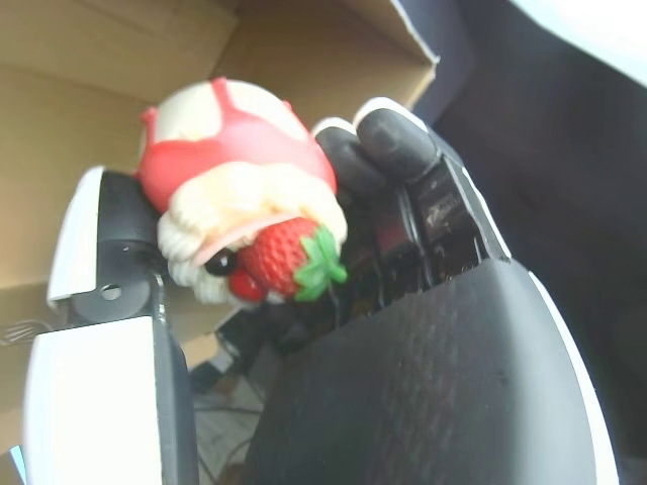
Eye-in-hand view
Prompt: In this picture, how far from the camera is the point at [251, 36]? Answer in mm. Tell me briefly.
Response: Roughly 239 millimeters from the viewpoint.

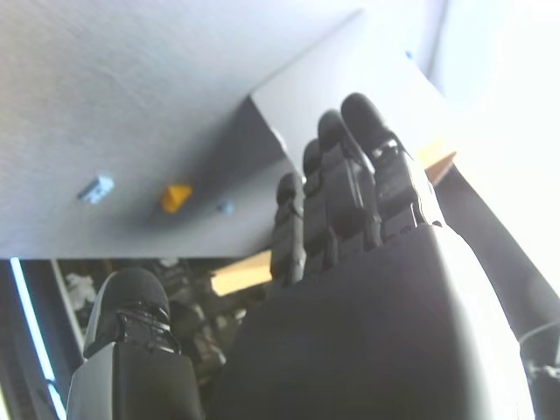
Prompt: In this picture, how far from the camera is the point at [202, 315]? Answer in mm. Tell me briefly.
Response: Roughly 2329 millimeters from the viewpoint.

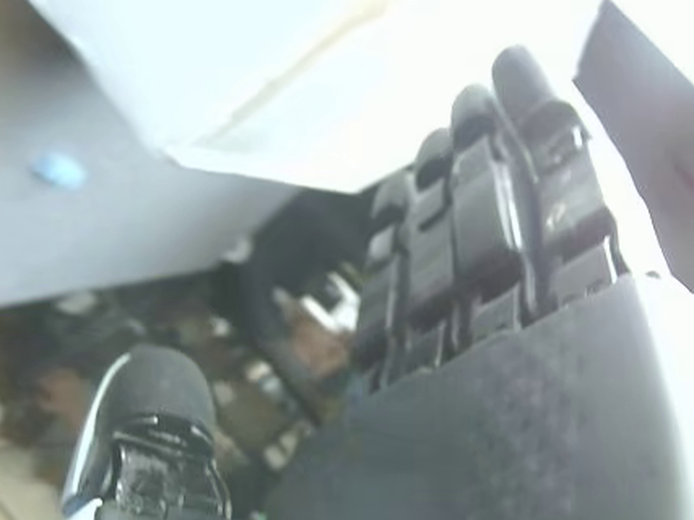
Prompt: In this picture, how far from the camera is the point at [46, 197]? Answer in mm. Tell me briefly.
Response: Roughly 436 millimeters from the viewpoint.

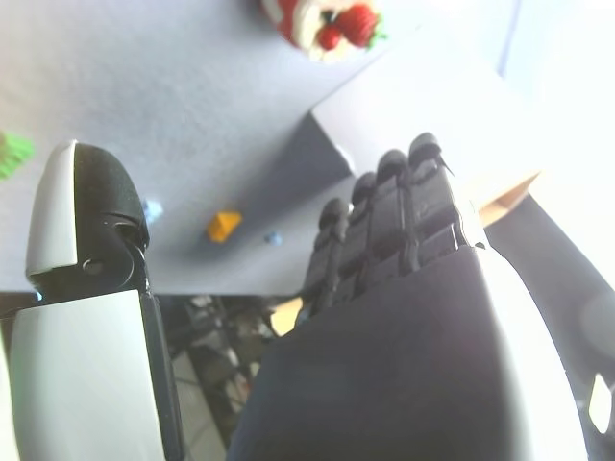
Prompt: In this picture, how far from the camera is the point at [403, 90]? Answer in mm. Tell me briefly.
Response: Roughly 279 millimeters from the viewpoint.

